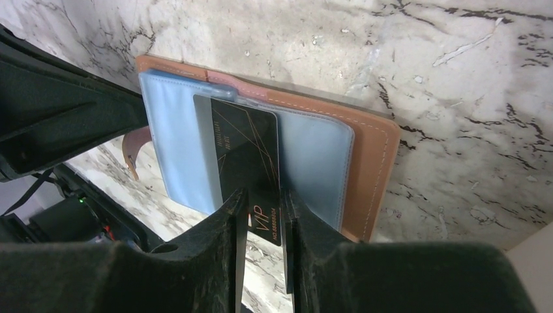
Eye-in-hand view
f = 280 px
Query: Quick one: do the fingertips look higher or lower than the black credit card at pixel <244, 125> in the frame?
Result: In the frame, the fingertips appear lower than the black credit card at pixel <244, 125>.
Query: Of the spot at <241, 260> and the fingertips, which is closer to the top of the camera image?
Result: The fingertips are closer to the top edge than the spot at <241, 260>.
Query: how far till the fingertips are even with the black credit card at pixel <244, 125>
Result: 0.018 meters from the fingertips.
